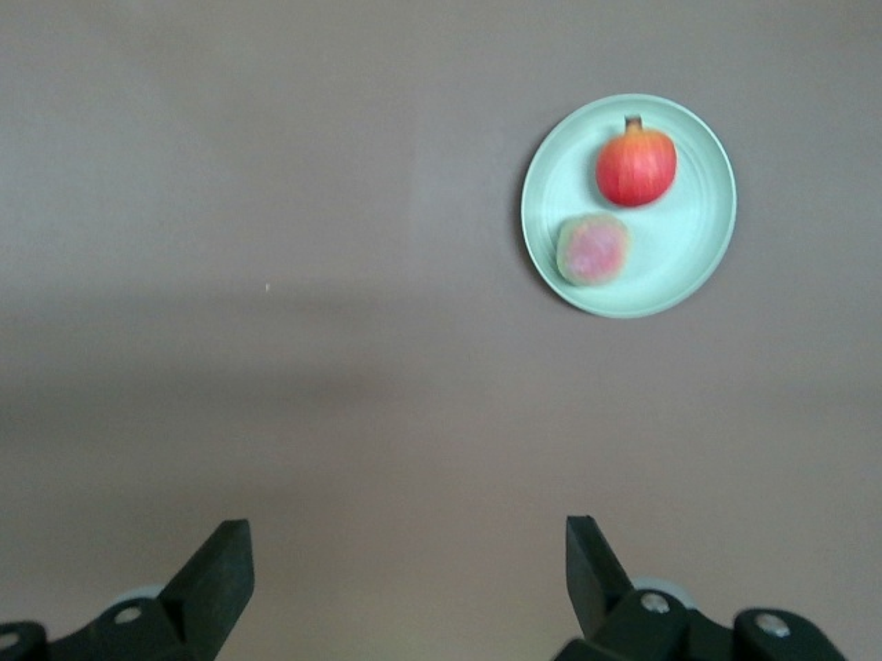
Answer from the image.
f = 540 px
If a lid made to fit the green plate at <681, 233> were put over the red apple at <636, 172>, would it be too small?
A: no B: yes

A

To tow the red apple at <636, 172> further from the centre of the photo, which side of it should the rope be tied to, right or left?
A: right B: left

A

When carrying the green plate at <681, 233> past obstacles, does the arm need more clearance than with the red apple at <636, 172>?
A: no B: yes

B

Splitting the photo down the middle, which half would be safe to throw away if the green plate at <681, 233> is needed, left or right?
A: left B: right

A

